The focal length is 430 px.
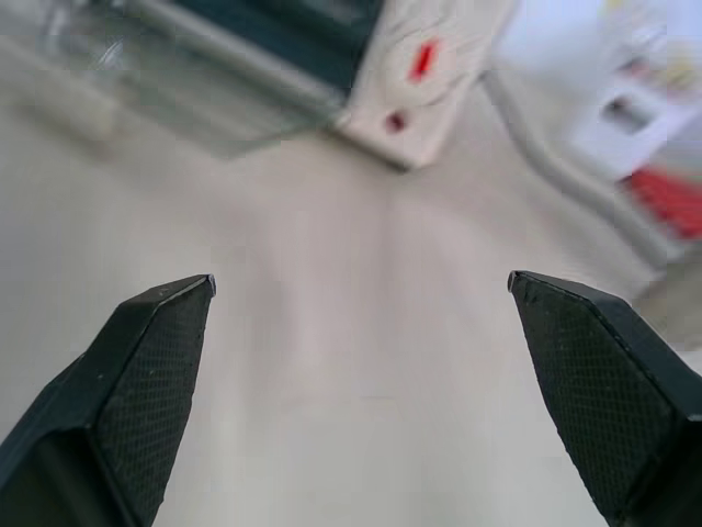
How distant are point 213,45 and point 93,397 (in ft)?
0.84

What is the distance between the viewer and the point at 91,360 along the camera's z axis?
6.4cm

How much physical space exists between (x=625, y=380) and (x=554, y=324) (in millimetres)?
21

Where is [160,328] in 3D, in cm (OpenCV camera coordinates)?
(-3.1, 1.1, 7.3)

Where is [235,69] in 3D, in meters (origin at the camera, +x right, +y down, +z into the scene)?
(-0.070, -0.123, 0.275)

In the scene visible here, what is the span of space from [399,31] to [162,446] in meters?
0.25

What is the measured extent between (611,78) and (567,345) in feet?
1.48

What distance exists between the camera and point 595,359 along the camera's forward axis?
0.07 m

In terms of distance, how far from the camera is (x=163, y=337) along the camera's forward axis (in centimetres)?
7.4

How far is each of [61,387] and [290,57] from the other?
0.25m

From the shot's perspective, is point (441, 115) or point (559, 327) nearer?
point (559, 327)

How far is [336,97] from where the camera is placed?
0.27m

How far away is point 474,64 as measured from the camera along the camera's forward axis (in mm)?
241

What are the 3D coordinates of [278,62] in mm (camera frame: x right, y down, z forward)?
(-41, -123, 265)

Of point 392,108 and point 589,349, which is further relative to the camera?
point 392,108

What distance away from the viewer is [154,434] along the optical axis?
69mm

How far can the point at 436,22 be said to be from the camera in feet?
0.78

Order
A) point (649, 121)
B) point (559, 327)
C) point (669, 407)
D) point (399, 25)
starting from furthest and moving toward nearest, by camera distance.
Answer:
1. point (649, 121)
2. point (399, 25)
3. point (559, 327)
4. point (669, 407)

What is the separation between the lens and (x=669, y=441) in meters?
0.06

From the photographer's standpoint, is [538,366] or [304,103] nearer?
[538,366]

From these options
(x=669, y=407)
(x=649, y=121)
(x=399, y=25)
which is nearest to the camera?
(x=669, y=407)

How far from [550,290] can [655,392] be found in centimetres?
3.0

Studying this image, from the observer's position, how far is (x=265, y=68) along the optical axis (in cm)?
26.1
